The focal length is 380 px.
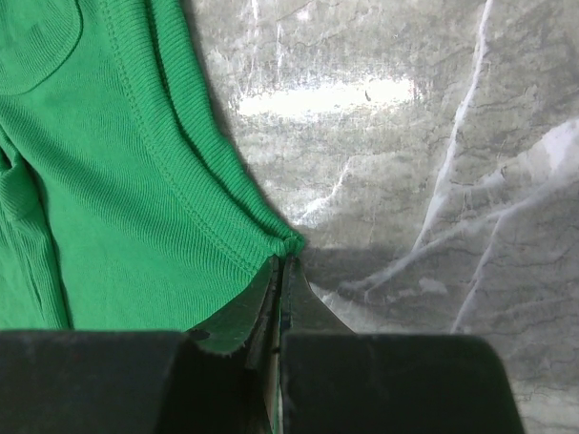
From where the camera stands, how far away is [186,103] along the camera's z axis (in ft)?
0.498

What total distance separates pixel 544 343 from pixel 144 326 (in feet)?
0.640

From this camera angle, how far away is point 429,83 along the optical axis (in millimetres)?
110

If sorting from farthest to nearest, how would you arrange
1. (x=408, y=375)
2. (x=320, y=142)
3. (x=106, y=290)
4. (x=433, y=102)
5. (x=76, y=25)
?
(x=106, y=290)
(x=76, y=25)
(x=320, y=142)
(x=433, y=102)
(x=408, y=375)

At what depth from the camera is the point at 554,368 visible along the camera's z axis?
11.5 cm

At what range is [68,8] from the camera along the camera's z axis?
16.7cm

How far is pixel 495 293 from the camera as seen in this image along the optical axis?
0.386 feet

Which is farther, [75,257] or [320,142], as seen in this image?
[75,257]

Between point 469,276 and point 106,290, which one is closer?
point 469,276

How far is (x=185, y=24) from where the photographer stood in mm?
144

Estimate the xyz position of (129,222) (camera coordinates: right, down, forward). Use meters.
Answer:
(-0.078, 0.003, 0.183)

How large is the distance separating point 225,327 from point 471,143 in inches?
3.40

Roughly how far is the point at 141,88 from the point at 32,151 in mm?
94

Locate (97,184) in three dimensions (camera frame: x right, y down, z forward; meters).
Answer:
(-0.096, -0.016, 0.189)

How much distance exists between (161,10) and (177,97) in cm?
3.3

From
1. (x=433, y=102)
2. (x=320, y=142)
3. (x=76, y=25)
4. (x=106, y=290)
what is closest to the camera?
(x=433, y=102)

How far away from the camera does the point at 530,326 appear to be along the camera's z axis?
115mm

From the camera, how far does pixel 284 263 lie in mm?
137

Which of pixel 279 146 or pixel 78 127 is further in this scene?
pixel 78 127

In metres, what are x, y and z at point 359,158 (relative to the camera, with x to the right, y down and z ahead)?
(0.024, -0.020, 0.127)

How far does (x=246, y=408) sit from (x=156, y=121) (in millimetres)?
130

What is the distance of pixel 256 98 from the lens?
14.0cm

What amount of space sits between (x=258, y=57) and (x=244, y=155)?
3.6cm
